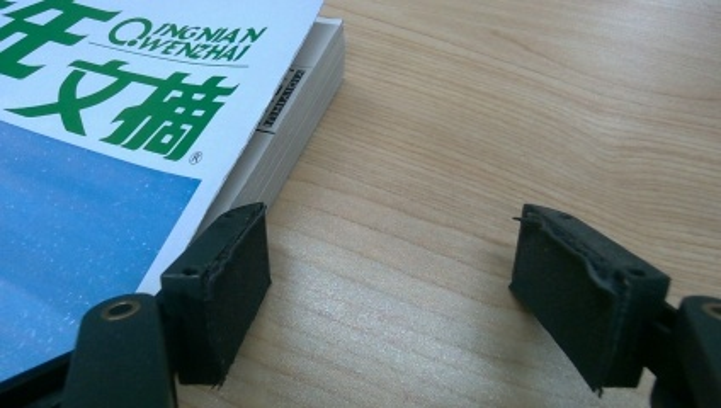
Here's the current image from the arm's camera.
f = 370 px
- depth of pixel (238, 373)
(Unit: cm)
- Close to 9.3cm.
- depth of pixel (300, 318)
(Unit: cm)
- Close to 9.9cm.
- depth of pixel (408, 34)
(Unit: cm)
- Close to 15.7cm.
